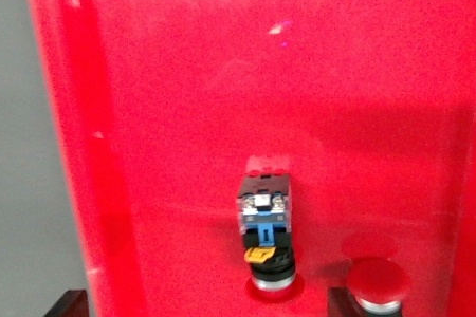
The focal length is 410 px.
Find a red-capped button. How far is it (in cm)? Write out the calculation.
Location: (374, 280)
Opposite edges: (346, 281), (409, 281)
Apparent size = 409 - 346 = 63 px
True size ≈ 3.8 cm
Depth = focal length × true size / apparent size = 410 × 3.8 / 63 = 24.7 cm
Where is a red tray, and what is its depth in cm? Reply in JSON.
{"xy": [367, 48], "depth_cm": 23.0}
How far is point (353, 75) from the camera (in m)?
0.236
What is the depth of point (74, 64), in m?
0.237
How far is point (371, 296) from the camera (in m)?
0.252
